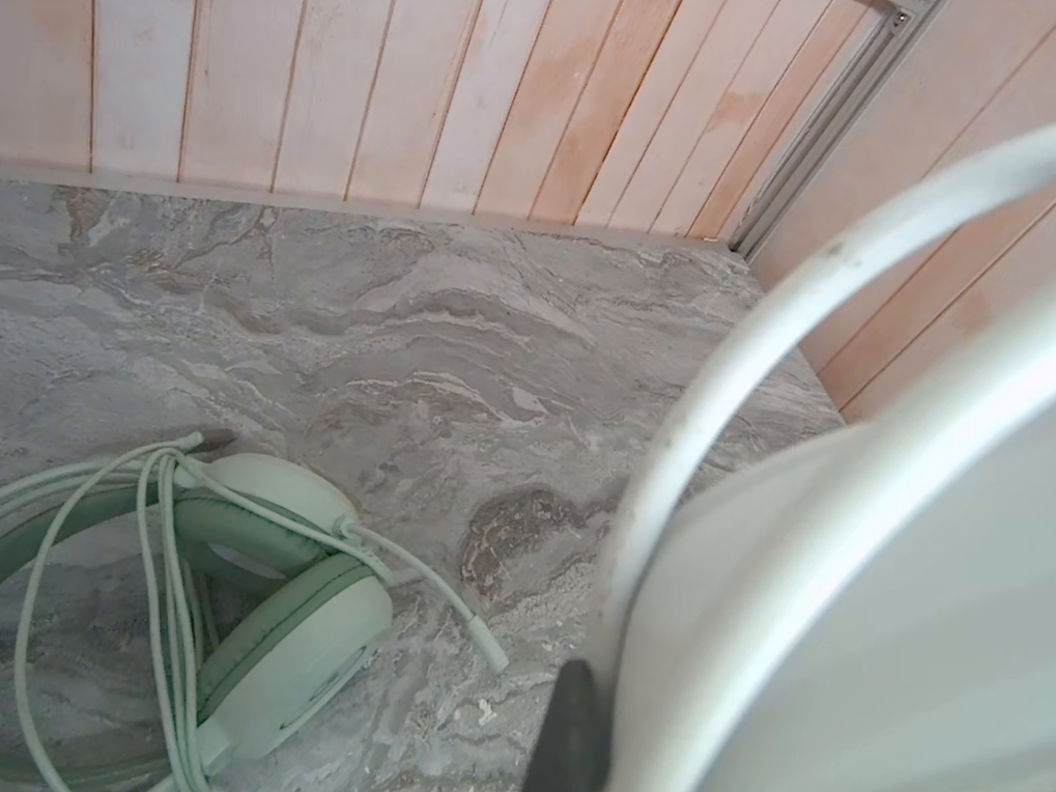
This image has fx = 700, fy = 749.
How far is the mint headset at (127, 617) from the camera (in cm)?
38.5
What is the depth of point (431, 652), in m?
0.456
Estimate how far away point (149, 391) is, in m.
0.482
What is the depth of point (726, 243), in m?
1.024
